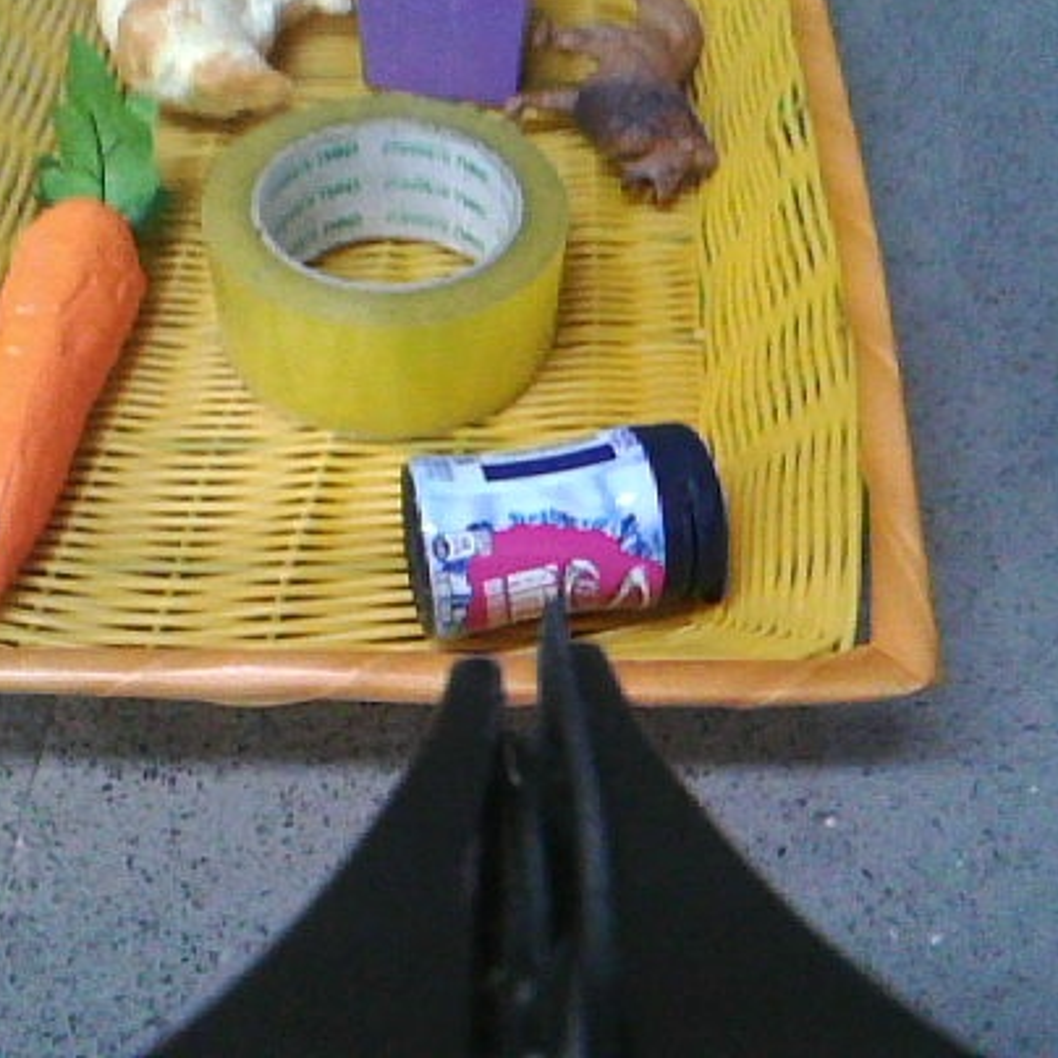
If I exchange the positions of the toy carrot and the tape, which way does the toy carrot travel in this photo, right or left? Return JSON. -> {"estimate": "right"}
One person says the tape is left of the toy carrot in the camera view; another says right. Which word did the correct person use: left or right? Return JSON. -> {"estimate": "right"}
